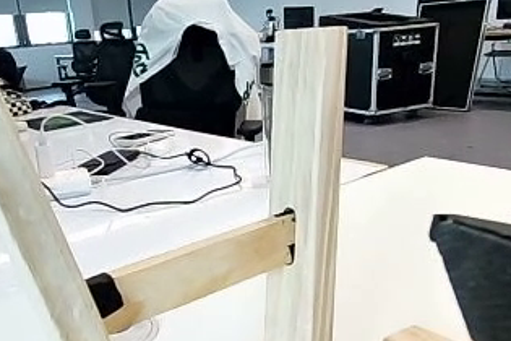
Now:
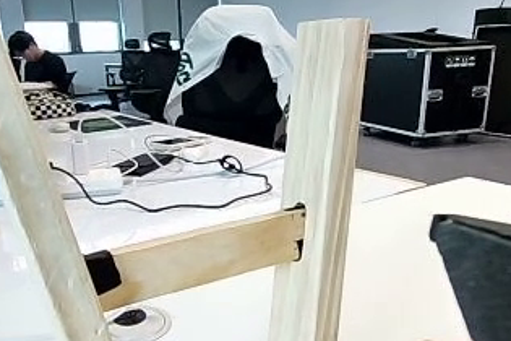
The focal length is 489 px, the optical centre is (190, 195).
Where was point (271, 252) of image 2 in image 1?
[265, 259]
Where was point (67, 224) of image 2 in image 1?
[68, 254]
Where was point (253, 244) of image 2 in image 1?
[248, 253]
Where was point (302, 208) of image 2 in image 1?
[292, 213]
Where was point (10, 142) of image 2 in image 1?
[7, 177]
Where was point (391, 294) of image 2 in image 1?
[368, 280]
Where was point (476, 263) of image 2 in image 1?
on the gripper
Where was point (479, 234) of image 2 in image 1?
on the gripper
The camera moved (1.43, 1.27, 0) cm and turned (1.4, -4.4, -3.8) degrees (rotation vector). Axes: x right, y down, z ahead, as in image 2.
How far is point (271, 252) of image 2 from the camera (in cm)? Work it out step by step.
Match in image 1: (265, 259)
Lens distortion: small
Corrected for the turn = (265, 259) rotated by (-1.4, 4.4, 3.8) degrees = (299, 278)
Parallax in x = 299 − 271 = 28 px
Pixels from centre = 299 − 190 = 109 px
Depth = (focal length × move right − pixels from centre × move ahead) ÷ parallax = (489 × 1.43 − 109 × 0) ÷ 28 = (699.27 − 0) ÷ 28 = 699.27 ÷ 28 = 25.0 cm
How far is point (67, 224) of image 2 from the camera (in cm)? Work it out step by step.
Match in image 1: (68, 254)
Lens distortion: small
Corrected for the turn = (68, 254) rotated by (-1.4, 4.4, 3.8) degrees = (103, 258)
Parallax in x = 103 − 67 = 36 px
Pixels from centre = 103 − 190 = -87 px
Depth = (focal length × move right − pixels from centre × move ahead) ÷ parallax = (489 × 1.43 − (-87) × 0) ÷ 36 = (699.27 − 0) ÷ 36 = 699.27 ÷ 36 = 19.4 cm
